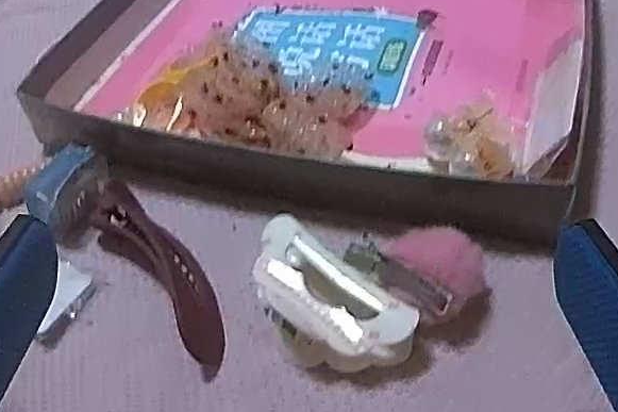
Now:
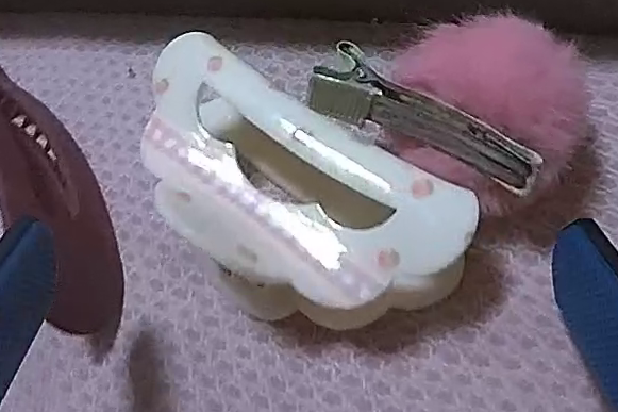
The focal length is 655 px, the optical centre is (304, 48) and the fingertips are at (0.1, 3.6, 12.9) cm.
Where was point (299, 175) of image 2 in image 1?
[335, 292]
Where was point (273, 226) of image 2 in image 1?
[320, 314]
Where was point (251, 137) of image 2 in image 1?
[312, 272]
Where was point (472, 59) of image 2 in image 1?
[426, 247]
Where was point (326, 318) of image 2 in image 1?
[339, 364]
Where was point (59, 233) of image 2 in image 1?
[187, 311]
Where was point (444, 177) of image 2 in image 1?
[404, 301]
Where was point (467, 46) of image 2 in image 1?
[425, 241]
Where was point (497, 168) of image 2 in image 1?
[430, 300]
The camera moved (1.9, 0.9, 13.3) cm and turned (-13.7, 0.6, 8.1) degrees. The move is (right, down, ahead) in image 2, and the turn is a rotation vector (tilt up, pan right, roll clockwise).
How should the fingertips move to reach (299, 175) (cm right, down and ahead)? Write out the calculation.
Same point in image 1: (335, 292)
Lens distortion: too large to triangulate
Depth ≈ 12.0 cm
Right of the camera = (x − centre x) × depth / focal length = (299 − 304) × 12.0 / 655 = -0.1 cm
Down from the camera = (y − centre y) × depth / focal length = (175 − 48) × 12.0 / 655 = 2.3 cm
Offset = (right, down, depth) − fingertips = (-0.1, 2.3, 12.0) − (0.1, 3.6, 12.9) = (-0.2, -1.3, -0.9) cm
Between the fingers? maybe
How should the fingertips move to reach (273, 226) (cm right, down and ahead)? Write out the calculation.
Same point in image 1: (320, 314)
Lens distortion: too large to triangulate
Depth ≈ 11.4 cm
Right of the camera = (x − centre x) × depth / focal length = (273 − 304) × 11.4 / 655 = -0.5 cm
Down from the camera = (y − centre y) × depth / focal length = (226 − 48) × 11.4 / 655 = 3.1 cm
Offset = (right, down, depth) − fingertips = (-0.5, 3.1, 11.4) − (0.1, 3.6, 12.9) = (-0.6, -0.5, -1.5) cm
Between the fingers? yes
